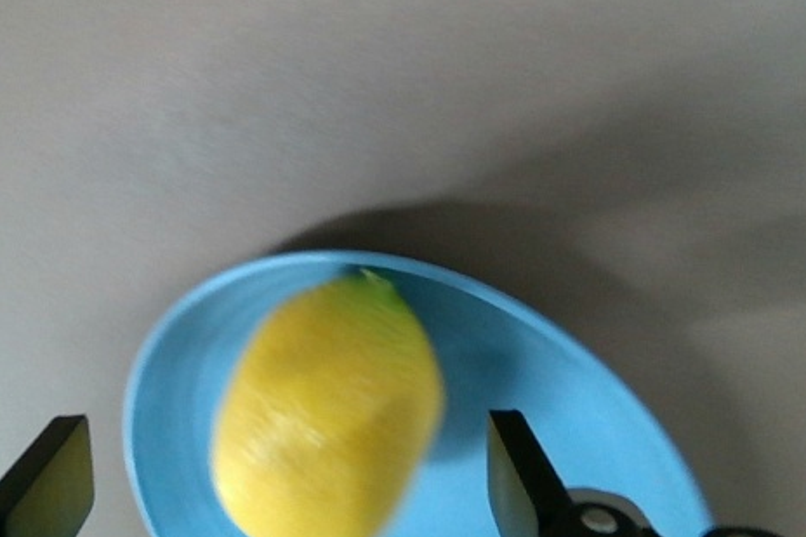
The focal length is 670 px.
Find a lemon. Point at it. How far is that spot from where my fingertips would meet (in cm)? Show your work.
Where the fingertips would meet: at (291, 421), depth ≈ 16.4 cm
Lemon: at (329, 424), depth ≈ 17.2 cm
Ahead = object depth - fingertip depth = 17.2 - 16.4 = 0.8 cm
Right of the fingertips ≈ 0.9 cm
Down from the fingertips ≈ 0.4 cm
Straight-line distance = √(ahead² + right² + down²) = √(0.8² + 0.9² + 0.4²) = 1.3 cm
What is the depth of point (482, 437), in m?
0.218
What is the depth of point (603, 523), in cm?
10.2
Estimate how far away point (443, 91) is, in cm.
19.8
